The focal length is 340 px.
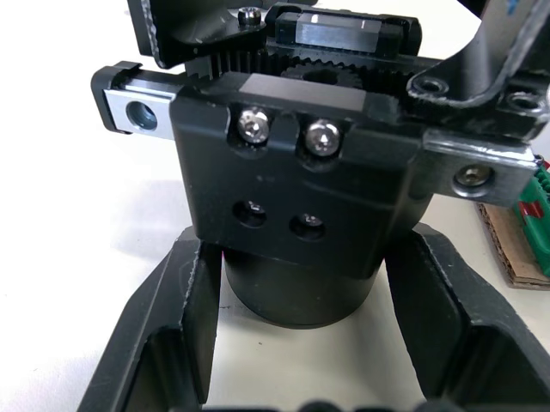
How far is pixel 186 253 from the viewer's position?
0.232 ft

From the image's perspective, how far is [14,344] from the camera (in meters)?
0.083

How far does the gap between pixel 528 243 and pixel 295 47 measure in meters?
0.097

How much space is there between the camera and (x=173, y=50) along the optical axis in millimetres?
63

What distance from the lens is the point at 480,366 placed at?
58 millimetres

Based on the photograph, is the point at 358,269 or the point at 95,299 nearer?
the point at 358,269

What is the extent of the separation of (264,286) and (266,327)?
1.8 centimetres

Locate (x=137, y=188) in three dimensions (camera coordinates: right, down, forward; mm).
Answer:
(-49, -4, 121)

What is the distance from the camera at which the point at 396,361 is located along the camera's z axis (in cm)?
8.5

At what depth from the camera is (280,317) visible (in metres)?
0.088

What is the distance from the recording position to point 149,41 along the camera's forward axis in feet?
0.200

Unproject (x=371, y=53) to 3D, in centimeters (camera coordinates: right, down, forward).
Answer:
(2.0, -3.1, 7.2)

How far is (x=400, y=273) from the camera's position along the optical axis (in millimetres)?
78

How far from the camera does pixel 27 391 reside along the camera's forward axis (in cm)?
7.5

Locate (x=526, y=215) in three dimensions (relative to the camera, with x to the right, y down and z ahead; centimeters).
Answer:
(8.1, 0.5, 11.0)

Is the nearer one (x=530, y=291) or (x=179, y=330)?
(x=179, y=330)

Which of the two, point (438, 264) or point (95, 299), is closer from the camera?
point (438, 264)

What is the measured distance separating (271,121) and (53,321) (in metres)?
0.079

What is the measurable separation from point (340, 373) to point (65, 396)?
6.3cm

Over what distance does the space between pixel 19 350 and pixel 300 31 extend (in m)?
0.100

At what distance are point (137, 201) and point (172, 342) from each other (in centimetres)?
7.1
